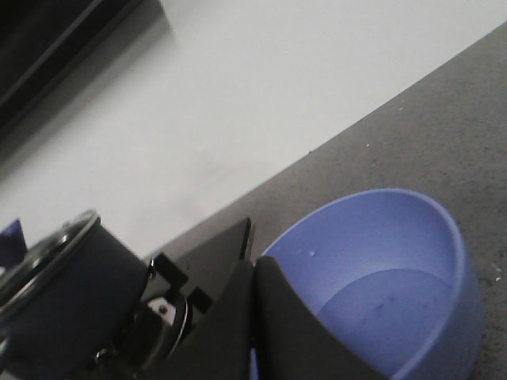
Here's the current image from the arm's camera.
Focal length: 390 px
Q: The pot at pixel (55, 301), left or right of the fingertips, and how much, in inches?
A: 6.5in left to line up with the pot at pixel (55, 301).
Q: In a straight line, how far is the lighter blue bowl at pixel (379, 285) from the fingertips, in inches?
A: About 7.0in from the lighter blue bowl at pixel (379, 285).
Q: Need depth of the pot at pixel (55, 301) from the camera. Give it in inches.
A: Maybe 12.9in.
Q: State the up/down offset of the pot at pixel (55, 301) from the gripper's pointing line in the end effector's frame. Give it in inches.
A: Target offset 5.4in down.
